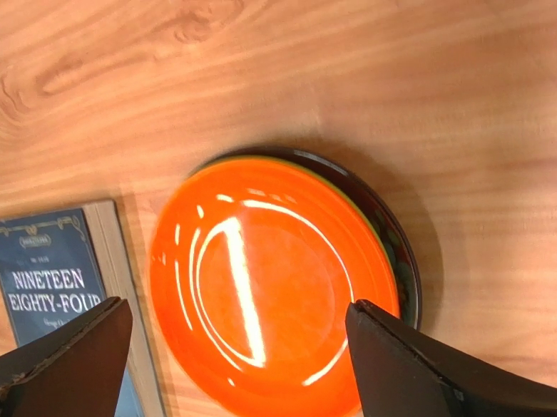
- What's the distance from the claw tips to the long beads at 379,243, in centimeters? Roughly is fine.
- The camera can't see the long beads from here.
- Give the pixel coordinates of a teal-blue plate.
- I can't answer that: there isn't a teal-blue plate in the photo.
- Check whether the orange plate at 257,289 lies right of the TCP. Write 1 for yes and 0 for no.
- 1
